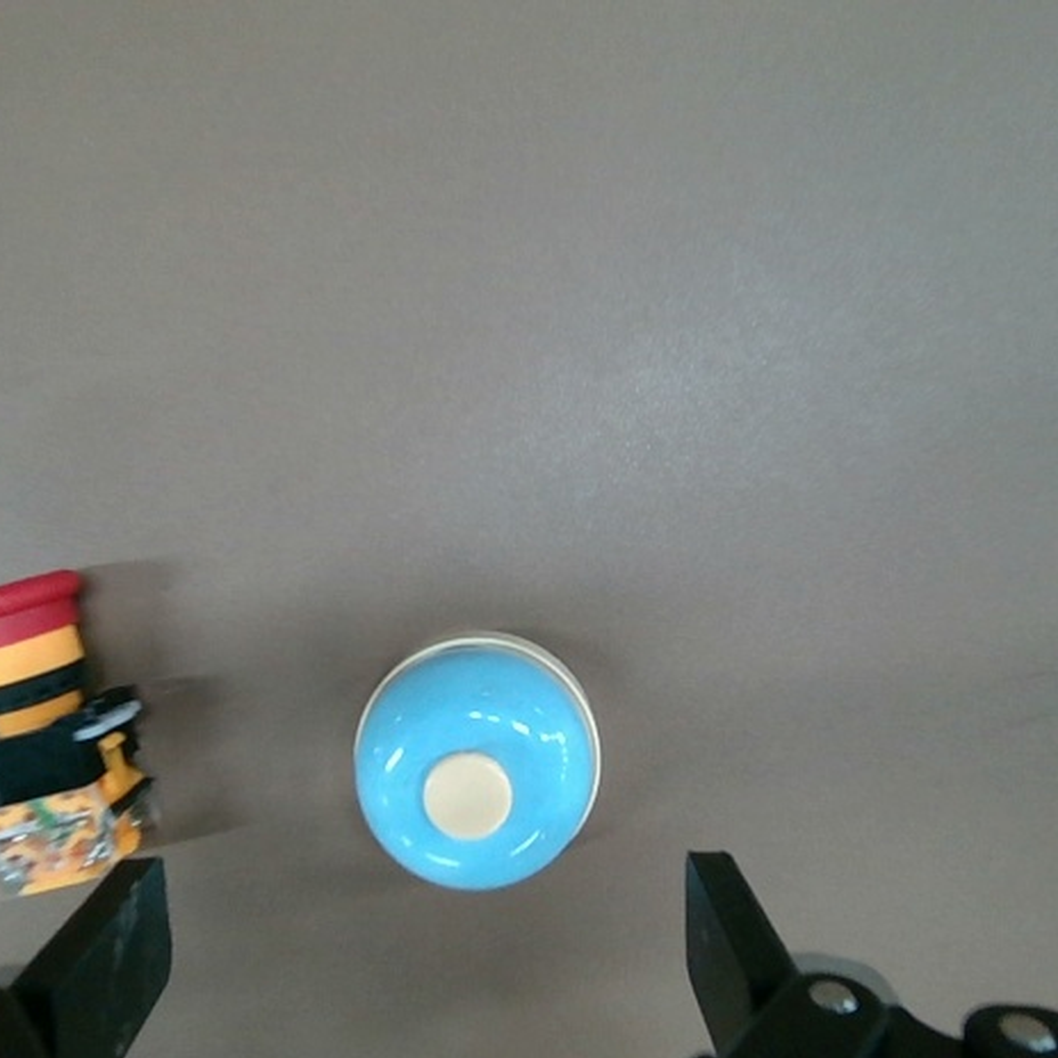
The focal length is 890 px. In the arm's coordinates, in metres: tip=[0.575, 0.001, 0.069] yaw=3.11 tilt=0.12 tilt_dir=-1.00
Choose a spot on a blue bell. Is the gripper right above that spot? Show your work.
Blue bell: at (479, 762)
Going straight down, the gripper lands at: (445, 814)
Gap right in the picture ≈ 0.009 m
Gap up in the picture ≈ 0.011 m
Picture right, in the arm's axes = (cos(yaw), sin(yaw)) = (cos(3.11), sin(3.11)) = (-1.000, 0.032)
Picture up, in the arm's axes = (-sin(yaw), cos(yaw)) = (-0.032, -1.000)
Move = gap right · picture right + gap up · picture up = 0.009 · (-1.000, 0.032) + 0.011 · (-0.032, -1.000) = (-0.009, -0.011) m
New position = tip + move = (0.575, 0.001) + (-0.009, -0.011) = (0.566, -0.010) m
Distance to move = √((-0.009)² + (-0.011)²) = 0.014 m
Lined up (within 0.02 m)? 0.014 < 0.02, so yes
